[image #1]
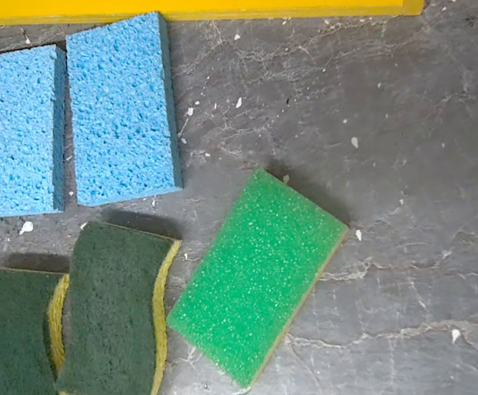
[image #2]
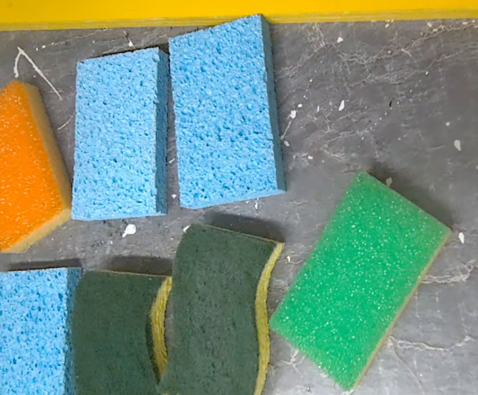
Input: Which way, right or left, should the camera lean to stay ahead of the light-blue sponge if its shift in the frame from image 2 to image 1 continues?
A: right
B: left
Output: B
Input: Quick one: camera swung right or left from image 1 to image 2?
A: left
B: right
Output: A
